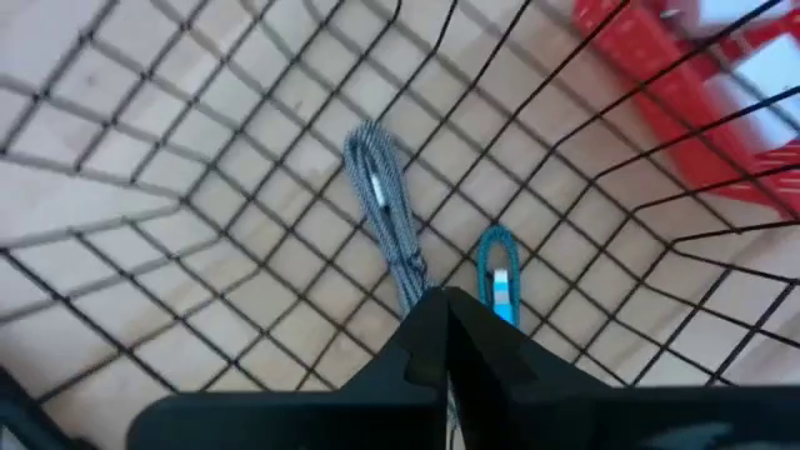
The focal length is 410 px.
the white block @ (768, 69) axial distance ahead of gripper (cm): 11.1
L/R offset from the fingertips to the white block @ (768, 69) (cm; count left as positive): -16.5
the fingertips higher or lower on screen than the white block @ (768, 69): lower
